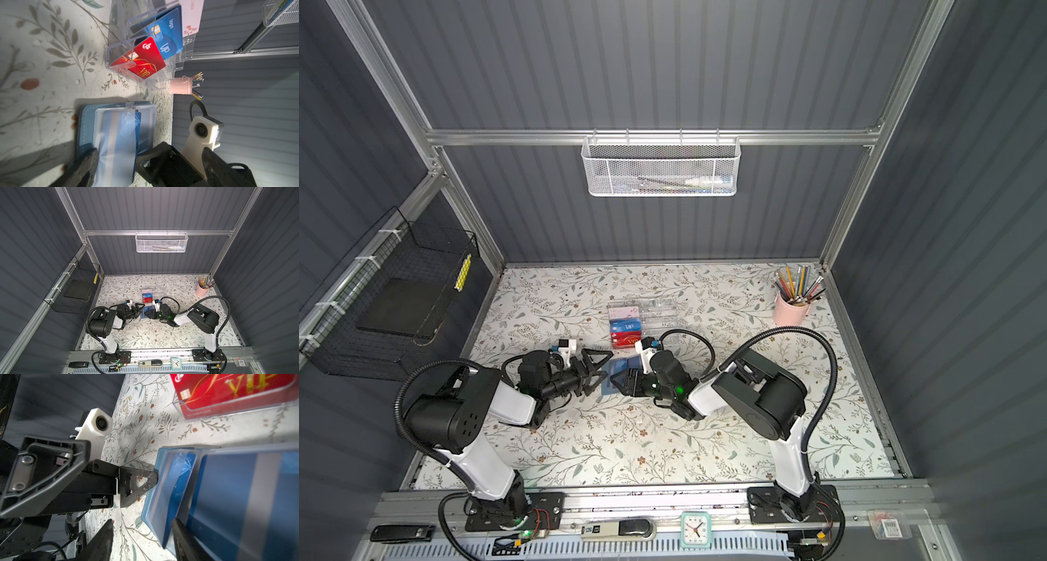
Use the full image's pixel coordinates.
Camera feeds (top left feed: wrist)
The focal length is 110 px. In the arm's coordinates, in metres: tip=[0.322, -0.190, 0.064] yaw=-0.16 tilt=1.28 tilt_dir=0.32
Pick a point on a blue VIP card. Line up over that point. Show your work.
Blue VIP card: pixel (166, 37)
Spot straight below the gripper: (111, 147)
Gap right in the picture ≈ 0.043 m
Gap up in the picture ≈ 0.115 m
Picture right, in the arm's axes = (cos(yaw), sin(yaw)) = (cos(-0.16), sin(-0.16)) = (0.987, -0.159)
Picture up, in the arm's axes = (-sin(yaw), cos(yaw)) = (0.159, 0.987)
Move = gap right × picture right + gap up × picture up = 0.043 × (0.987, -0.159) + 0.115 × (0.159, 0.987) = (0.061, 0.107) m
Target = tip + move = (0.322, -0.190) + (0.061, 0.107) = (0.383, -0.083) m
Length of the move = √(0.061² + 0.107²) = 0.123 m
Lined up before moving (within 0.02 m)? 0.123 ≥ 0.02, so no
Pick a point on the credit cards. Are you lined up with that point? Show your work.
Credit cards: pixel (129, 126)
Spot straight below the gripper: (111, 147)
Gap right in the picture ≈ 0.024 m
Gap up in the picture ≈ 0.013 m
Picture right, in the arm's axes = (cos(yaw), sin(yaw)) = (cos(-0.16), sin(-0.16)) = (0.987, -0.159)
Picture up, in the arm's axes = (-sin(yaw), cos(yaw)) = (0.159, 0.987)
Move = gap right × picture right + gap up × picture up = 0.024 × (0.987, -0.159) + 0.013 × (0.159, 0.987) = (0.026, 0.009) m
Target = tip + move = (0.322, -0.190) + (0.026, 0.009) = (0.348, -0.181) m
Length of the move = √(0.026² + 0.009²) = 0.028 m
Lined up (within 0.02 m)? 0.028 ≥ 0.02, so no
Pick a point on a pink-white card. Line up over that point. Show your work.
Pink-white card: pixel (191, 16)
Spot straight below the gripper: (111, 147)
Gap right in the picture ≈ 0.060 m
Gap up in the picture ≈ 0.144 m
Picture right, in the arm's axes = (cos(yaw), sin(yaw)) = (cos(-0.16), sin(-0.16)) = (0.987, -0.159)
Picture up, in the arm's axes = (-sin(yaw), cos(yaw)) = (0.159, 0.987)
Move = gap right × picture right + gap up × picture up = 0.060 × (0.987, -0.159) + 0.144 × (0.159, 0.987) = (0.082, 0.133) m
Target = tip + move = (0.322, -0.190) + (0.082, 0.133) = (0.404, -0.057) m
Length of the move = √(0.082² + 0.133²) = 0.156 m
Lined up before moving (within 0.02 m)? 0.156 ≥ 0.02, so no
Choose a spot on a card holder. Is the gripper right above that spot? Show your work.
Card holder: pixel (87, 113)
Spot straight below the gripper: (111, 147)
Gap right in the picture ≈ -0.022 m
Gap up in the picture ≈ 0.035 m
Picture right, in the arm's axes = (cos(yaw), sin(yaw)) = (cos(-0.16), sin(-0.16)) = (0.987, -0.159)
Picture up, in the arm's axes = (-sin(yaw), cos(yaw)) = (0.159, 0.987)
Move = gap right × picture right + gap up × picture up = -0.022 × (0.987, -0.159) + 0.035 × (0.159, 0.987) = (-0.016, 0.038) m
Target = tip + move = (0.322, -0.190) + (-0.016, 0.038) = (0.306, -0.152) m
Length of the move = √((-0.016)² + 0.038²) = 0.041 m
Lined up (within 0.02 m)? 0.041 ≥ 0.02, so no
